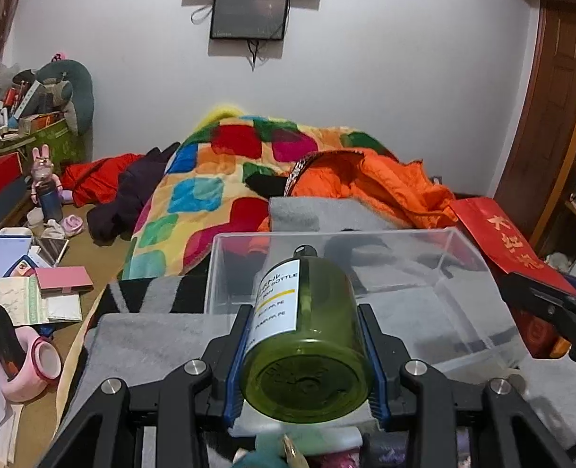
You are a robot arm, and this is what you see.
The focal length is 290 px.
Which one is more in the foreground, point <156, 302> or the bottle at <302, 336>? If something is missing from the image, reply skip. bottle at <302, 336>
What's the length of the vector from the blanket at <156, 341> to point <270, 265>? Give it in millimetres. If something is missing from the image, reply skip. 131
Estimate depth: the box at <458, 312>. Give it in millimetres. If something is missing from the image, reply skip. 270
